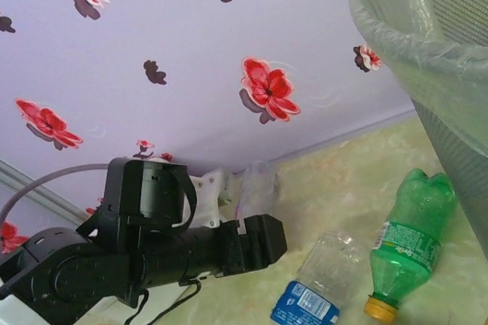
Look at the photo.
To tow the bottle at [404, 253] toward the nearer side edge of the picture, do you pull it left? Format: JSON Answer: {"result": "no"}
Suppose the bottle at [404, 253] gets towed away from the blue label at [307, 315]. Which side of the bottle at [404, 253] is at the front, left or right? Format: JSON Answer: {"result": "right"}
